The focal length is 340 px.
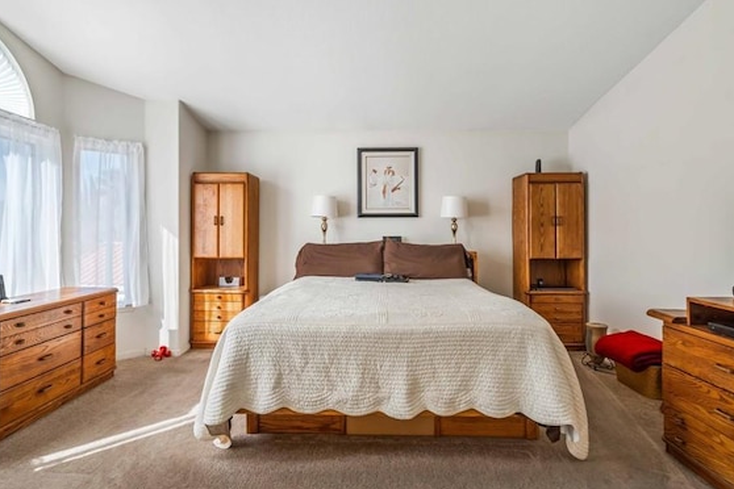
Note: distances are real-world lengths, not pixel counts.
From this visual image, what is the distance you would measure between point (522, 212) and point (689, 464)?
2471 mm

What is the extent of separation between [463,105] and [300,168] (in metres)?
1.91

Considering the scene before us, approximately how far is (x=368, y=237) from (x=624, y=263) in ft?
8.04

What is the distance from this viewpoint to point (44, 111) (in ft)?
8.94

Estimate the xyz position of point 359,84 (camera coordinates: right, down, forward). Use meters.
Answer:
(-0.06, -1.38, 2.94)

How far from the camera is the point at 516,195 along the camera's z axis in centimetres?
379

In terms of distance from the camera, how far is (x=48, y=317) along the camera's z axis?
210 cm

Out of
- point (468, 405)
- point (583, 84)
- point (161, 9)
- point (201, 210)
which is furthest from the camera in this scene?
point (201, 210)

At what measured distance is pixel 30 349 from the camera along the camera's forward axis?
197 centimetres

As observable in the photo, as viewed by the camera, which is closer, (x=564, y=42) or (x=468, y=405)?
(x=468, y=405)

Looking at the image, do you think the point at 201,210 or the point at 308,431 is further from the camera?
the point at 201,210

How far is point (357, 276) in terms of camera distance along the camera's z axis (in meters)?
3.19

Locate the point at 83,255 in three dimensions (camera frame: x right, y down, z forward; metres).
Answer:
(-2.48, 0.10, 2.95)

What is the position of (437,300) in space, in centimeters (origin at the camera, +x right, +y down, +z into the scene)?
(44, 35, 211)

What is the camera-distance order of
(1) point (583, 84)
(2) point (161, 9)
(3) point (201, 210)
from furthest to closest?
(3) point (201, 210)
(1) point (583, 84)
(2) point (161, 9)

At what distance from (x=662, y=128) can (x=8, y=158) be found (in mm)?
4613

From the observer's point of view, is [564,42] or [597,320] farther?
[597,320]

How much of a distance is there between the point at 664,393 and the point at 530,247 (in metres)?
1.95

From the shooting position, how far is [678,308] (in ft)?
7.60

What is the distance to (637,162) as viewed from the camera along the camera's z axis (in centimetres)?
274

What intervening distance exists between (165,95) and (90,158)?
86 cm

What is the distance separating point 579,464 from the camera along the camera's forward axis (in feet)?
5.28

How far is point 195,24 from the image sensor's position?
222cm
